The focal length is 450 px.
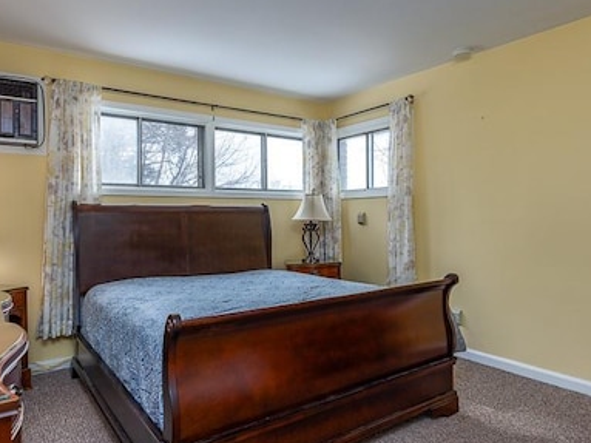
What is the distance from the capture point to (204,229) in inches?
170

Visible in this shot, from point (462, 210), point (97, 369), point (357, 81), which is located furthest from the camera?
point (357, 81)

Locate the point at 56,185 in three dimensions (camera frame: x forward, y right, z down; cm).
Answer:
(384, -184, -28)

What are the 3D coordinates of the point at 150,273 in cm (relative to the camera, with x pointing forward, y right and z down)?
(403, -119, 44)

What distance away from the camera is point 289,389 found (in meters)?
2.12

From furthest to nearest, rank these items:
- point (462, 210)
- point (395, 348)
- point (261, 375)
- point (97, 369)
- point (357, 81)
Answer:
point (357, 81)
point (462, 210)
point (97, 369)
point (395, 348)
point (261, 375)

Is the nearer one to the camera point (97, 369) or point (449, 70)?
point (97, 369)

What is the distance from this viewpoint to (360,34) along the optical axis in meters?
3.31

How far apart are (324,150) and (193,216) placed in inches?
68.5

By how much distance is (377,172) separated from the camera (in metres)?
4.70

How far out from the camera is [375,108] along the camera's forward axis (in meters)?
4.58

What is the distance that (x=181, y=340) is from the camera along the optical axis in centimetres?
189

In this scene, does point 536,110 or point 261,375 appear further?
point 536,110

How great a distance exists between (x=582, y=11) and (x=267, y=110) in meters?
3.07

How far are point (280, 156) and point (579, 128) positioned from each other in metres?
3.04

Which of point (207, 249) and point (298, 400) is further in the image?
point (207, 249)

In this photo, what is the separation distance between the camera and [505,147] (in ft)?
11.1

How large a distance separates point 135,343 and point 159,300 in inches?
21.4

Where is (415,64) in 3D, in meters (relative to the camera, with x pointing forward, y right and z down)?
(3.91, 1.08, -1.41)

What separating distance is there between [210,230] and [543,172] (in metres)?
2.90

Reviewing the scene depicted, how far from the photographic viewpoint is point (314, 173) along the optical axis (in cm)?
506

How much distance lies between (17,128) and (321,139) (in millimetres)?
2794

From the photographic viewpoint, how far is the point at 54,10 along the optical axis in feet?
10.3
